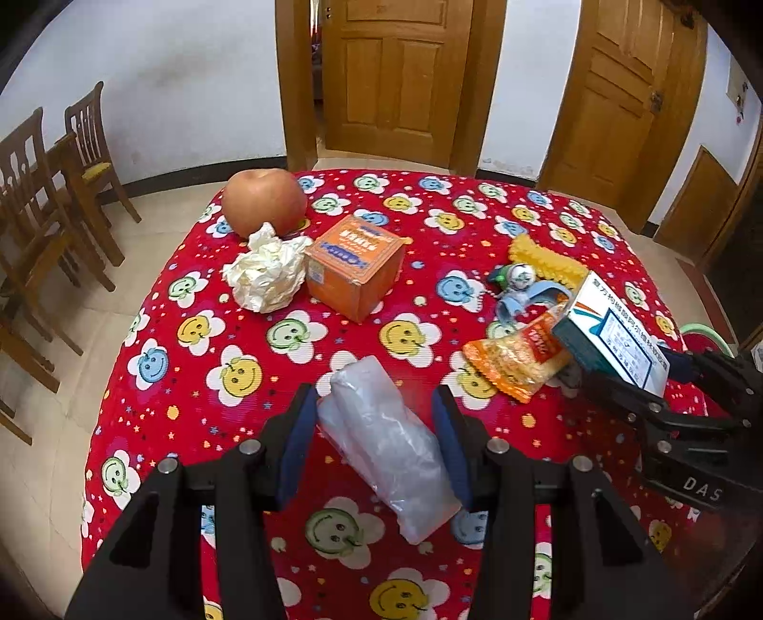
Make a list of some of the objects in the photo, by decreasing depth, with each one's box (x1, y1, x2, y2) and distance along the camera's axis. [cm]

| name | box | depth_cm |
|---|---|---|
| yellow wavy plastic object | [508, 233, 589, 291] | 19.8 |
| blue plastic toy | [487, 263, 572, 328] | 18.3 |
| orange cardboard box | [306, 216, 404, 323] | 16.2 |
| crumpled white paper | [222, 223, 312, 313] | 16.0 |
| orange snack packet | [463, 304, 572, 403] | 15.9 |

